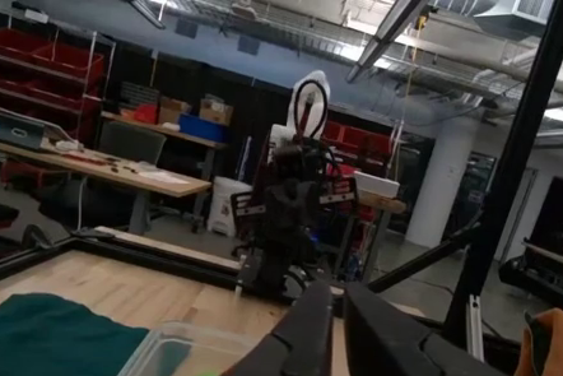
The axial distance from the jaws to the dark green cloth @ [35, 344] is 26.9cm.
Lining my fingers up with the dark green cloth takes a sideways move of 29.2cm to the left.
